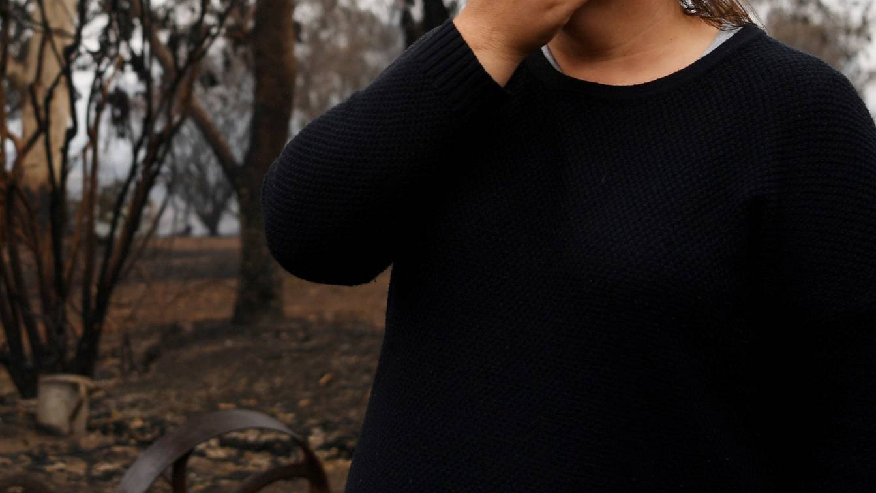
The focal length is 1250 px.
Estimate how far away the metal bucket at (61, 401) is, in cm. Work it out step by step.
Endpoints: (64, 374), (64, 435)
Real span: about 28.4 cm
Span in the image = 435 - 374 = 61 px
Depth = focal length * real span / span in the image = 1250 * 28.4 / 61 = 582.0 cm
